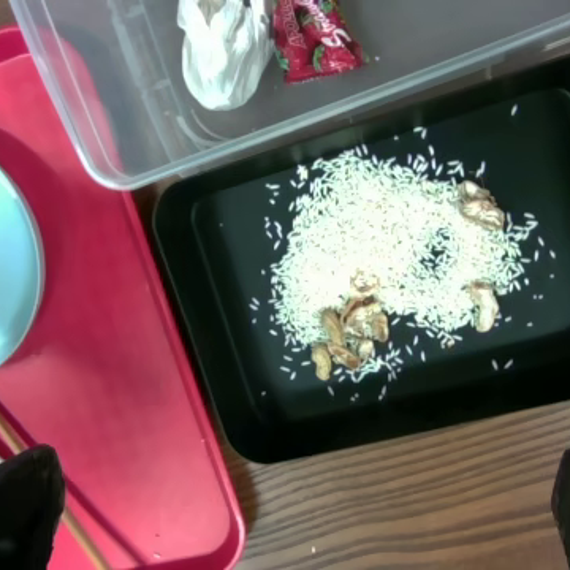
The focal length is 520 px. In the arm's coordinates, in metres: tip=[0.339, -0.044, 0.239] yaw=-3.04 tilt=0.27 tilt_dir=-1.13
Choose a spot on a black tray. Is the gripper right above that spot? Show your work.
Black tray: at (556, 148)
Going straight down, the gripper lands at: (344, 274)
Offset right in the picture ≈ 0.126 m
Offset up in the picture ≈ 0.079 m
Picture right, in the arm's axes = (cos(yaw), sin(yaw)) = (cos(-3.04), sin(-3.04)) = (-0.995, -0.101)
Picture up, in the arm's axes = (-sin(yaw), cos(yaw)) = (0.101, -0.995)
Move = offset right × picture right + offset up × picture up = 0.126 × (-0.995, -0.101) + 0.079 × (0.101, -0.995) = (-0.117, -0.091) m
New position = tip + move = (0.339, -0.044) + (-0.117, -0.091) = (0.222, -0.135) m
Length of the move = √((-0.117)² + (-0.091)²) = 0.148 m
Lined up (within 0.02 m)? 0.148 ≥ 0.02, so no
